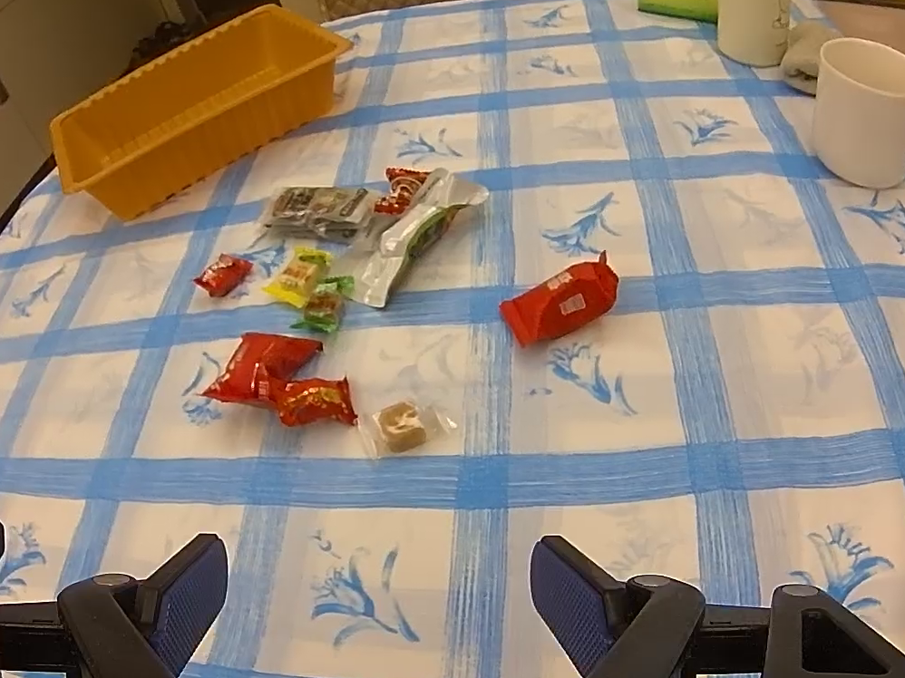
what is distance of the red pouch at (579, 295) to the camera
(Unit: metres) 0.347 m
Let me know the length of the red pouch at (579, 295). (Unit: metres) 0.065 m
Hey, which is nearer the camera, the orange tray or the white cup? The white cup
